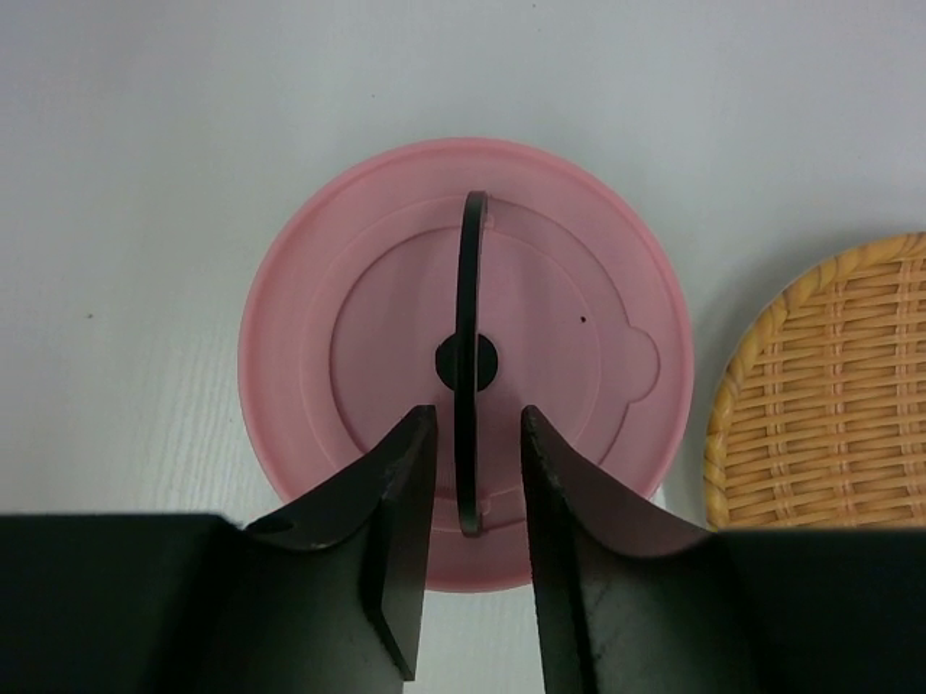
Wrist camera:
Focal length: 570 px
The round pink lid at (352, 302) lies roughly 6 centimetres from the fingertips.
